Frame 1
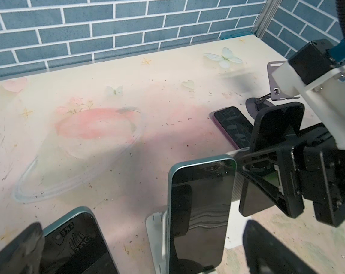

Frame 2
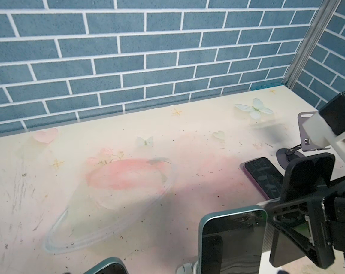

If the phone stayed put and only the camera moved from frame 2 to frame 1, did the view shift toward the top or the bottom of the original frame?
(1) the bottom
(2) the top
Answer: 1
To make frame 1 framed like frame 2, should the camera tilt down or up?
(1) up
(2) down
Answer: 1
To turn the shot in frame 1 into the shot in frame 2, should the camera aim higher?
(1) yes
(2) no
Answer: 1
